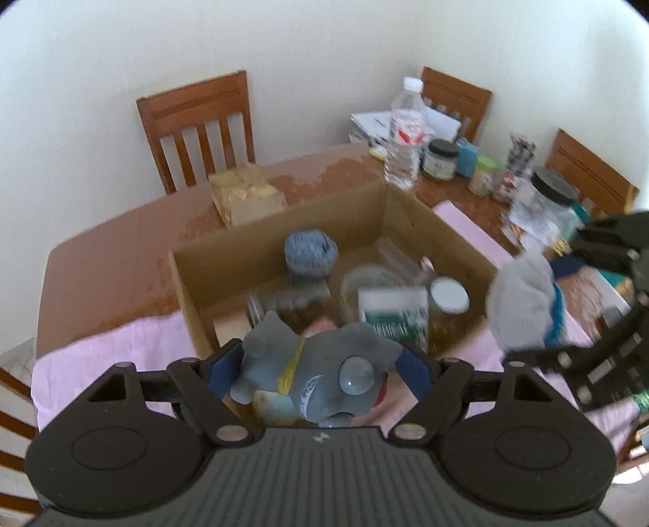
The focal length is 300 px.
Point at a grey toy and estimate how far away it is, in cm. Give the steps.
Position in the image: (332, 374)
Endpoints: (242, 346), (381, 385)
Span in pixels = √((381 − 242)² + (385 − 346)²) = 144 px
Real span ≈ 6.1 cm
Depth = focal length × real span / span in pixels = 300 × 6.1 / 144 = 12.7 cm
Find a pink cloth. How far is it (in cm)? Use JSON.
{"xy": [152, 343], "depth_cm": 31.7}
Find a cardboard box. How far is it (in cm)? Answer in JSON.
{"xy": [215, 269], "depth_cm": 32.2}
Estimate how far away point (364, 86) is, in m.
1.150
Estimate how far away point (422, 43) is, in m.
1.094
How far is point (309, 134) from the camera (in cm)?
118.2
